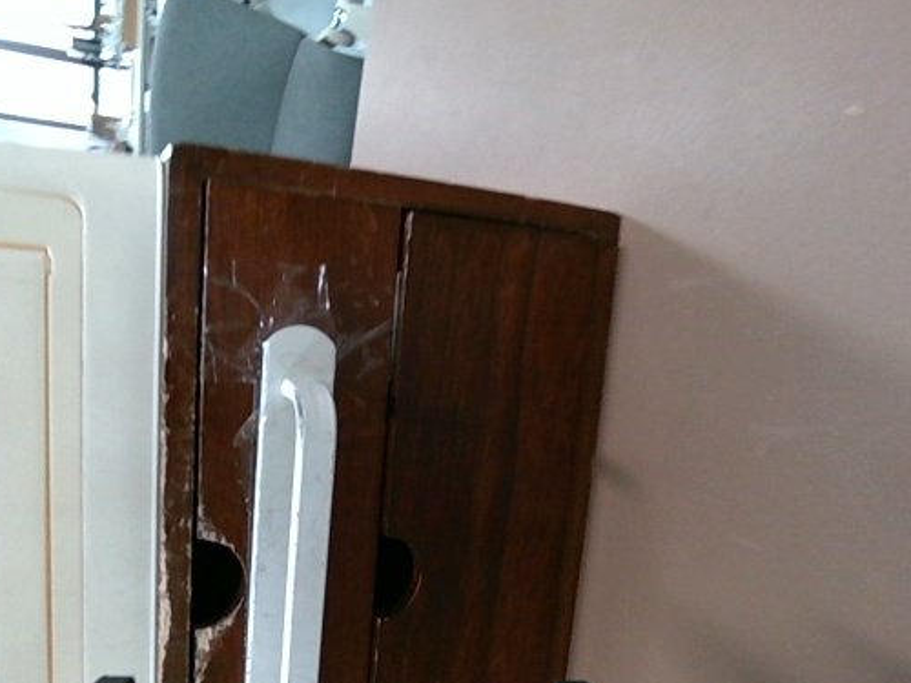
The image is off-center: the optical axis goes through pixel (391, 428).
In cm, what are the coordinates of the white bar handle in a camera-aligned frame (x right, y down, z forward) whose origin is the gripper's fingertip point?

(-2.8, 0.0, 10.9)

